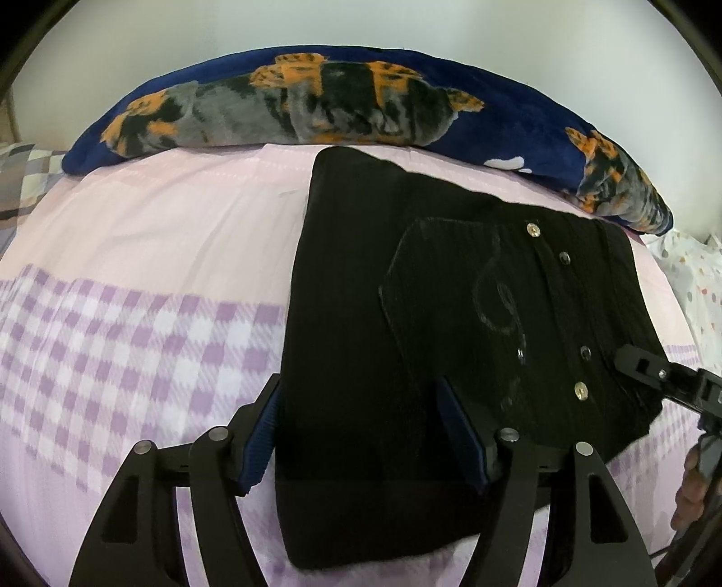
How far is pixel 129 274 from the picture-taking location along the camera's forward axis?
0.141 m

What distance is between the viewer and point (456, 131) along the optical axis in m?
0.245

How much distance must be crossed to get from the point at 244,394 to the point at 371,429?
0.212 ft

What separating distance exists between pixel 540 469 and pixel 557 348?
9.6cm

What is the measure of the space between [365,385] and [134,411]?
0.123m

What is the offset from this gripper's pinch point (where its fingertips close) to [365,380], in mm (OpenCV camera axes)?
(2, -5, -25)

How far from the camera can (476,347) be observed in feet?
0.405

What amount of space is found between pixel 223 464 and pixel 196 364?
7.8 centimetres

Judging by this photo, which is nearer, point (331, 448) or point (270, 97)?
point (331, 448)

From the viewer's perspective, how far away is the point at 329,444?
93mm

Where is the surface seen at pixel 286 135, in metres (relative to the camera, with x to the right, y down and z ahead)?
(-0.078, -0.174, 0.240)

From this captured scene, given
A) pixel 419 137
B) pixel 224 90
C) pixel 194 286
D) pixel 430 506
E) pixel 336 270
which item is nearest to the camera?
pixel 430 506

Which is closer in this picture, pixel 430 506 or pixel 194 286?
pixel 430 506

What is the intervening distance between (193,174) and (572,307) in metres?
0.323

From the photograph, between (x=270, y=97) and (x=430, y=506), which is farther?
(x=270, y=97)

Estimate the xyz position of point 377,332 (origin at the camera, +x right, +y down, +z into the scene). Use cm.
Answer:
(0.7, 1.2, 11.5)

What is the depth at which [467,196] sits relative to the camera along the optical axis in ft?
0.533

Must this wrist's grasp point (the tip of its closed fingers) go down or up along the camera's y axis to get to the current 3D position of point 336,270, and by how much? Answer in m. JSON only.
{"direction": "up", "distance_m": 0.050}

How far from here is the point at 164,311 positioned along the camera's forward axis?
0.440 ft

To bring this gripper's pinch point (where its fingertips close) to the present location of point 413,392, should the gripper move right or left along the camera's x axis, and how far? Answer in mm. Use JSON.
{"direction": "right", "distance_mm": 21}

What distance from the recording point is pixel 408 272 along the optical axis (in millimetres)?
129

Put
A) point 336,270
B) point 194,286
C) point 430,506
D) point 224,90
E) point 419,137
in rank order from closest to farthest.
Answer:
point 430,506
point 336,270
point 194,286
point 224,90
point 419,137

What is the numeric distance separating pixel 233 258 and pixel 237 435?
0.402ft

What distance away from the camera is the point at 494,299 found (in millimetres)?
138

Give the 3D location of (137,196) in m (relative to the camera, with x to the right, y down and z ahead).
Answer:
(-0.206, -0.099, 0.179)

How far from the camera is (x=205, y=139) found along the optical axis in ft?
0.717

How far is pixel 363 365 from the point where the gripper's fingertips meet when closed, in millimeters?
25
